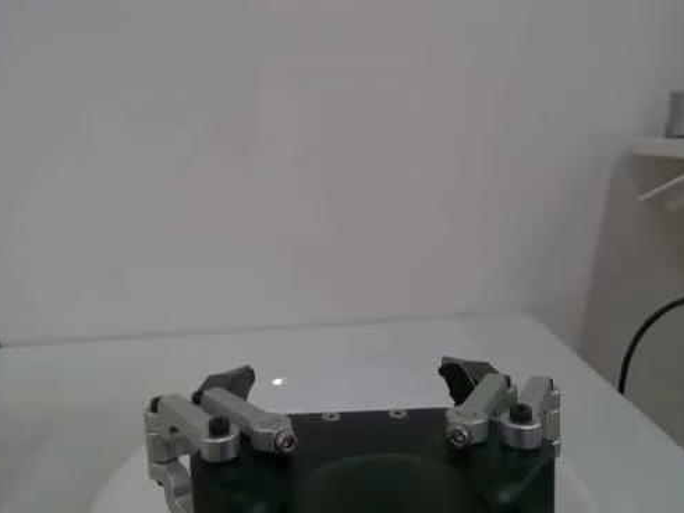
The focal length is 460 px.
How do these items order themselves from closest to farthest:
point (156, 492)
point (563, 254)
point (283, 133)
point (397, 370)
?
point (156, 492) < point (397, 370) < point (283, 133) < point (563, 254)

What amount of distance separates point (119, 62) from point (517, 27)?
450mm

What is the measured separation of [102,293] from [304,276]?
26.9cm

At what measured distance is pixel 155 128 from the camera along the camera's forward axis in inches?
21.09

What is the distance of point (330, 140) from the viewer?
1.800 feet

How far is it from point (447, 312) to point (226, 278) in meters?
0.299

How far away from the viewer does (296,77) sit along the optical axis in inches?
20.71

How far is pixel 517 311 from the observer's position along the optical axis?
0.625 metres

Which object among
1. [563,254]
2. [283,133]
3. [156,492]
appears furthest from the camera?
[563,254]

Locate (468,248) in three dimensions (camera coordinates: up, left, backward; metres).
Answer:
(0.009, -0.162, -0.597)

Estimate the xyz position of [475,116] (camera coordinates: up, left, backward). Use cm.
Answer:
(16.4, -15.6, -54.7)

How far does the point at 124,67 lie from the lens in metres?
0.514

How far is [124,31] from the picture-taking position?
1.654 feet

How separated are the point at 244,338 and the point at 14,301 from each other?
1.016ft

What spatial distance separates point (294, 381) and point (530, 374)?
241 mm

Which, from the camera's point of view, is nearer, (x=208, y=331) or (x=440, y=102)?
(x=440, y=102)

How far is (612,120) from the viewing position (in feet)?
1.817

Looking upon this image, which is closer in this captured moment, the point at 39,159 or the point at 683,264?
the point at 39,159

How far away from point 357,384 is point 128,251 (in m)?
0.339

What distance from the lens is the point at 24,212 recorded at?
1.823 ft

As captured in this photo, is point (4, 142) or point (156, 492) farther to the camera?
point (4, 142)

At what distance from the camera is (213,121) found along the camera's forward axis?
0.537 metres

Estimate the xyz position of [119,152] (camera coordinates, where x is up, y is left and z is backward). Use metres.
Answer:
(0.124, 0.268, -0.541)
